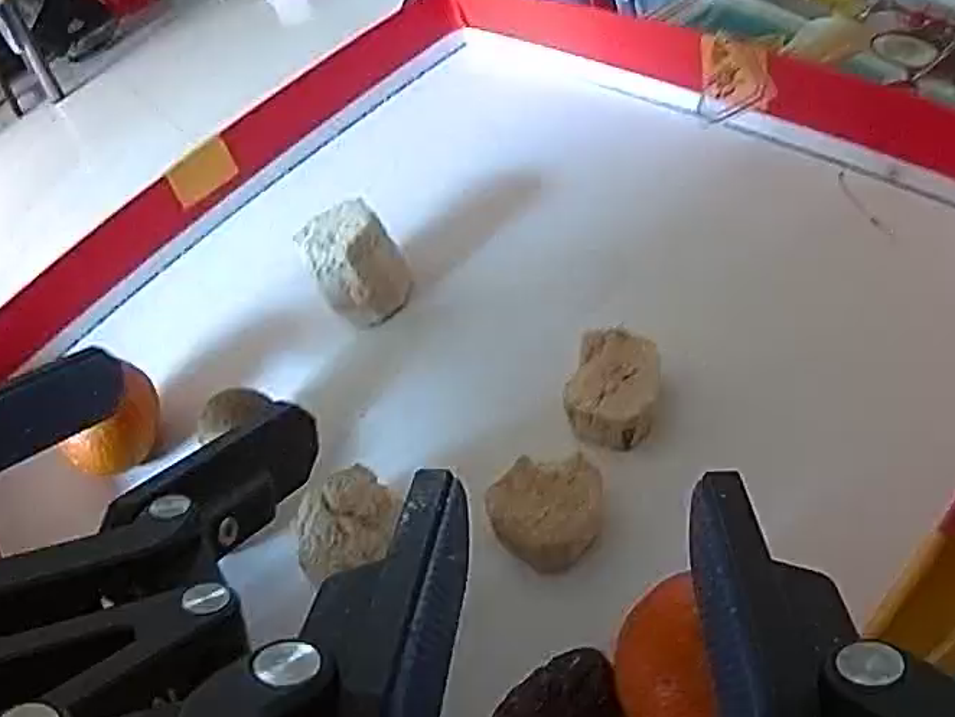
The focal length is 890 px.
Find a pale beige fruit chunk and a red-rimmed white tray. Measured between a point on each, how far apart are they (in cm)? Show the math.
Pale beige fruit chunk: at (543, 502), depth ≈ 17.1 cm
Red-rimmed white tray: at (856, 269), depth ≈ 21.7 cm
Difference across the image ≈ 8.9 cm
Depth difference = 21.7 - 17.1 = 4.6 cm
Total distance = sqrt(difference across the image^2 + depth difference^2) = sqrt(8.9^2 + 4.6^2) = 10.0 cm
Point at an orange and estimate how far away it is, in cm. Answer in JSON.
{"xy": [662, 672], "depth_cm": 12.8}
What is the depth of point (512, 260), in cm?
24.7
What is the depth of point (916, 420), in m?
0.180
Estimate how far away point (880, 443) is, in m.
0.178
